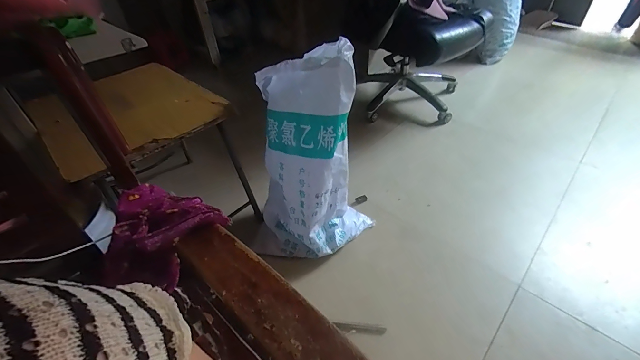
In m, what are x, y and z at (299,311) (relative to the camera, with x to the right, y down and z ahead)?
(-0.027, 0.172, 0.398)

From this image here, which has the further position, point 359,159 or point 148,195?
point 359,159

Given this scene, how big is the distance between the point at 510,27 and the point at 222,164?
199.7 cm

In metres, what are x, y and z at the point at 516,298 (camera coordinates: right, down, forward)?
(0.589, 0.355, 0.915)

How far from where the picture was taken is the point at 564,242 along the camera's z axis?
1035 millimetres

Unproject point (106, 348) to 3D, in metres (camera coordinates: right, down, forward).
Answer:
(-0.093, 0.073, 0.133)

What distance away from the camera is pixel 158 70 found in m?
1.06

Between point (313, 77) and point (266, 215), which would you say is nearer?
point (313, 77)

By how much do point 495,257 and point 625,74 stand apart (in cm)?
184.4

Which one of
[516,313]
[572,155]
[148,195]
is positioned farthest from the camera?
[572,155]

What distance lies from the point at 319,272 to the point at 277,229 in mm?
202

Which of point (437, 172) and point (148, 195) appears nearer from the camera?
point (148, 195)

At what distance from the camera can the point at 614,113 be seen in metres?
1.56

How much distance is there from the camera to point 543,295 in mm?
908

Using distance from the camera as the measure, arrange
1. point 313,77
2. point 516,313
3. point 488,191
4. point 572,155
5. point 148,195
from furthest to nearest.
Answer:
point 572,155, point 488,191, point 516,313, point 313,77, point 148,195

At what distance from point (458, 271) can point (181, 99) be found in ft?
3.44

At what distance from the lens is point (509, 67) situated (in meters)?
2.06

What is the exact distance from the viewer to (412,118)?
1692 millimetres

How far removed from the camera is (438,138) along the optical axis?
149.4cm

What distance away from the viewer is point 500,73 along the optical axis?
79.98 inches

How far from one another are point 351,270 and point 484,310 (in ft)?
1.34

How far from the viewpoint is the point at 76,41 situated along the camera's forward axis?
63.9 centimetres

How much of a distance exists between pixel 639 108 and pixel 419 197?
1384 millimetres
